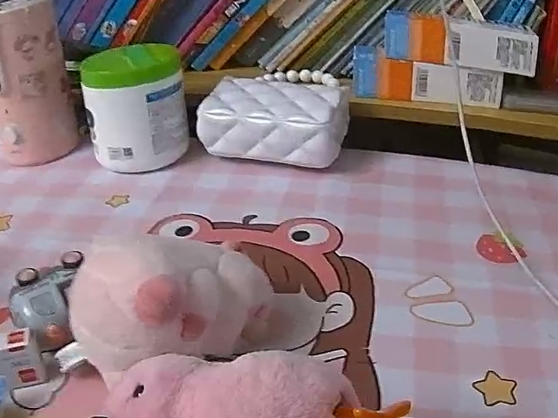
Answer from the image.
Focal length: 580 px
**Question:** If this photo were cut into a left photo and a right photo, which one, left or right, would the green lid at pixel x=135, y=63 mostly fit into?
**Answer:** Left.

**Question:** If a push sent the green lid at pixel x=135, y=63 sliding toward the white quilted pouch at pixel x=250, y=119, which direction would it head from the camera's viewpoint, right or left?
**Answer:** Right.

